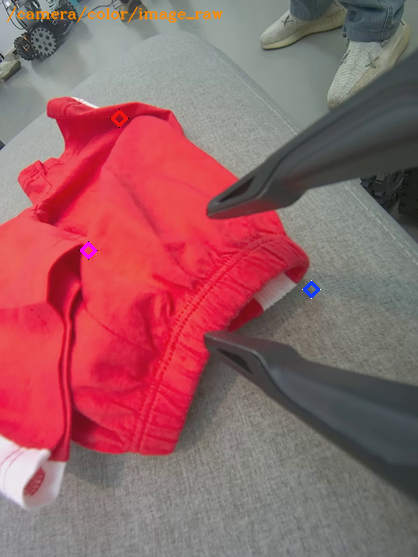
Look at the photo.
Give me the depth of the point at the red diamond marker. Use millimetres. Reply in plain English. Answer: It's 243 mm away.
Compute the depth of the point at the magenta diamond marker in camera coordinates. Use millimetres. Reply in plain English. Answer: Roughly 130 mm.
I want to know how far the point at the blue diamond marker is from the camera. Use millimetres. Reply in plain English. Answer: 140 mm.
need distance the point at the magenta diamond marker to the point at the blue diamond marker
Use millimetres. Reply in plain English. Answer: I'd say 109 mm.
